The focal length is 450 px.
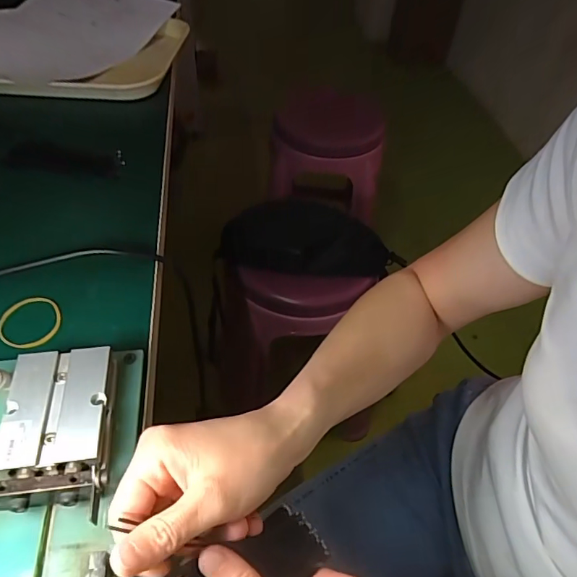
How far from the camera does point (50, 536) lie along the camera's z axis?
219mm

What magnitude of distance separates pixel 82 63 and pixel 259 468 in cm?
69.1

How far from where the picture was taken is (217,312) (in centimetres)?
94.2

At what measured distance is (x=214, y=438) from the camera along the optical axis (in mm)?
225

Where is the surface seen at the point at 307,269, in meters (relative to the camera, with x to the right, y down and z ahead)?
(0.032, -0.029, 0.775)

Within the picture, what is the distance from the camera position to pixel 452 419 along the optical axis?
468 mm

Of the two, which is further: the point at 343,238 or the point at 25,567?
the point at 343,238

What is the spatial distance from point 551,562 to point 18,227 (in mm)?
512

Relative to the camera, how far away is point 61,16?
2.216 ft

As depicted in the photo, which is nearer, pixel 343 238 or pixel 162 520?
pixel 162 520

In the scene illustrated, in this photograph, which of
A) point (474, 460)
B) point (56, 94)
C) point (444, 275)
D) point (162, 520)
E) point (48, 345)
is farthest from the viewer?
point (56, 94)

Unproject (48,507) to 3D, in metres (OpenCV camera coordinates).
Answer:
(-0.128, 0.117, 0.229)

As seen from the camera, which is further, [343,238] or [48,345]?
[343,238]

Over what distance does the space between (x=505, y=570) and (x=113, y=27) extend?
0.79 m

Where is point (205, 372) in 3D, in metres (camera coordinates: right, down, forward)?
(-0.186, 0.192, 1.004)

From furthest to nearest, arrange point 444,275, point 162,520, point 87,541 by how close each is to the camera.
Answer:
1. point 444,275
2. point 87,541
3. point 162,520

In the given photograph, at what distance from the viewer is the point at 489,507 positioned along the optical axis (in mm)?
379

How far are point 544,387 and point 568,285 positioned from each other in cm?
5.9

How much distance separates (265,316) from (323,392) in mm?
502

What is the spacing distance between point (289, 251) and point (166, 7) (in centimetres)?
39.4

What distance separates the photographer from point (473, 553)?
377mm

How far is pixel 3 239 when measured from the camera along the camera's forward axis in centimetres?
41.0

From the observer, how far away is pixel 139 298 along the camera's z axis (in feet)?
1.13
